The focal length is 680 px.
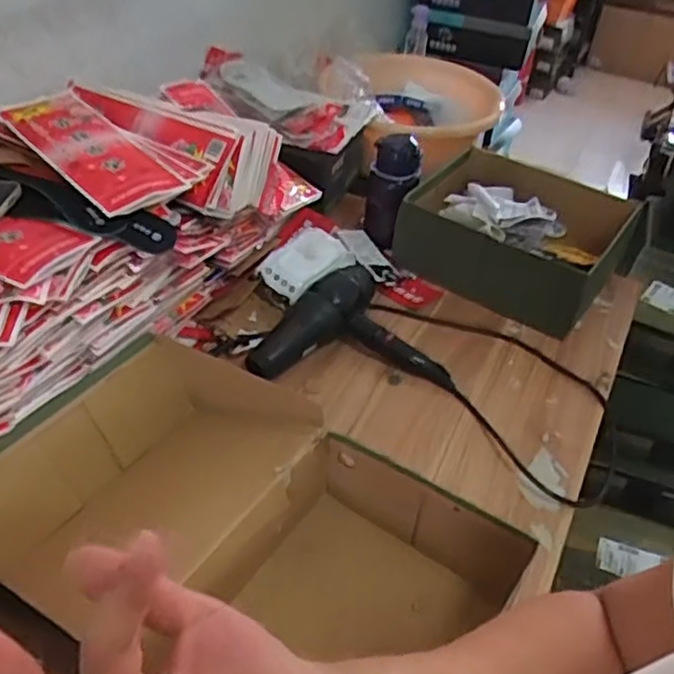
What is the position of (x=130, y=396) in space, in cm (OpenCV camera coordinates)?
(-25.2, 7.2, 82.5)

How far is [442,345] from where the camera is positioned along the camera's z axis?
41.35 inches

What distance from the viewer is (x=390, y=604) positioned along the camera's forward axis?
0.752 metres

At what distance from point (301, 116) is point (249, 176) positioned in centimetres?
26.8

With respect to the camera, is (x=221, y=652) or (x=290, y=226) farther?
(x=290, y=226)

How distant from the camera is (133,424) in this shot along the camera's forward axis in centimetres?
82.8

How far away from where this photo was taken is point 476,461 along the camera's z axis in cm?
90.1

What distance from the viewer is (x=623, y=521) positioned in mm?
1406

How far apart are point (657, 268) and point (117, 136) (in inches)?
45.51

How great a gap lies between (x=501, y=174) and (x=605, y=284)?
26.2cm

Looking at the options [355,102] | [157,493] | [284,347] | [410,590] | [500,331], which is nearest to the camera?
[410,590]

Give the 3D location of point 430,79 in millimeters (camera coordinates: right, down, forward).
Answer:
(242, -669, 1793)

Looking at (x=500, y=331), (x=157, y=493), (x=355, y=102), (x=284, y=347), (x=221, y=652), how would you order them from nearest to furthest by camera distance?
1. (x=221, y=652)
2. (x=157, y=493)
3. (x=284, y=347)
4. (x=500, y=331)
5. (x=355, y=102)

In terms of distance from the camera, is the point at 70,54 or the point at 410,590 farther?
the point at 70,54

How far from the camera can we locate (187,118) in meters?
0.997

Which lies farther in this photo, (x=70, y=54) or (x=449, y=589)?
(x=70, y=54)

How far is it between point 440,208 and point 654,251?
1.975 ft

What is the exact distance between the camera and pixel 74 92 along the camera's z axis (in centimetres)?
101.7

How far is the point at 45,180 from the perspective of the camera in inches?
33.92

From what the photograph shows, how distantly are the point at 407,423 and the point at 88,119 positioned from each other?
60.1 centimetres

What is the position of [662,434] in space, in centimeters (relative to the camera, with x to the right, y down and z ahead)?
(68.0, 20.5, 142.8)

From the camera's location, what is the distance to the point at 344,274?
3.347 ft

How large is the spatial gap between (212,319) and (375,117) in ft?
2.005
